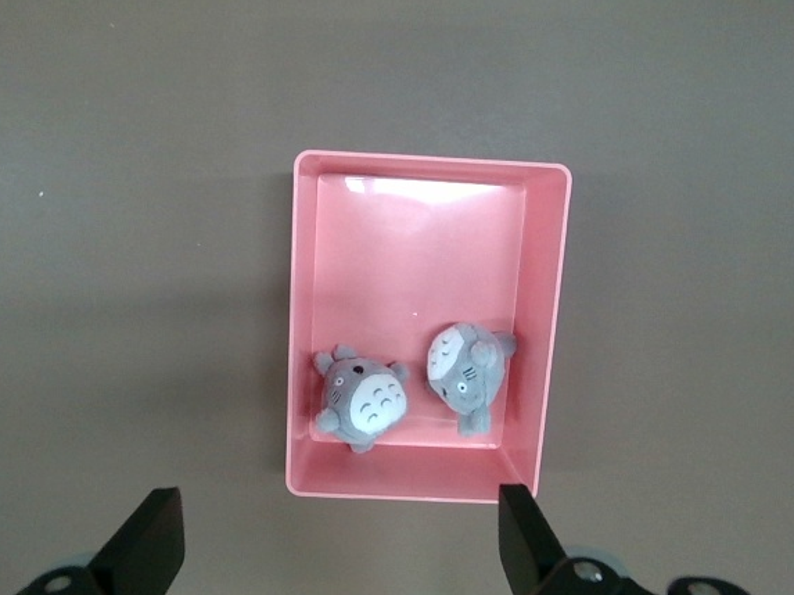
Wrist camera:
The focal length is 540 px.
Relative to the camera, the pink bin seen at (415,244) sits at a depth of twenty-two inches.
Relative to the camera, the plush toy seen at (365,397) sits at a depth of twenty-one inches.
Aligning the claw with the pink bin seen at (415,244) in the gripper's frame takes two inches right and three inches up.
